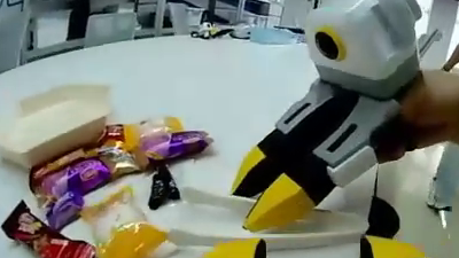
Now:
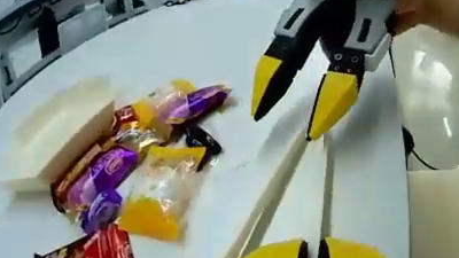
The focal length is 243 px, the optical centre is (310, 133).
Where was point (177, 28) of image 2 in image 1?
[192, 62]
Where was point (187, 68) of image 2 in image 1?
[185, 106]
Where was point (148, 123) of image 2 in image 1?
[131, 147]
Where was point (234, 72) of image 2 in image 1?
[225, 124]
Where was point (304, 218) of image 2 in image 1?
out of view
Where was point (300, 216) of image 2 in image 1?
out of view
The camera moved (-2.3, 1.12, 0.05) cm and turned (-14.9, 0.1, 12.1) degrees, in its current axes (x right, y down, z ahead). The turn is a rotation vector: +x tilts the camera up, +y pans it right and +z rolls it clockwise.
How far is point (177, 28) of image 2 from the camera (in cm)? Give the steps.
Same point in image 1: (192, 62)
Lens distortion: too large to triangulate
Depth by eye ≈ 52.7 cm
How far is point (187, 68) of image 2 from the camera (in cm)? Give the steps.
Same point in image 1: (185, 106)
Lens distortion: too large to triangulate
Depth by eye ≈ 30.7 cm
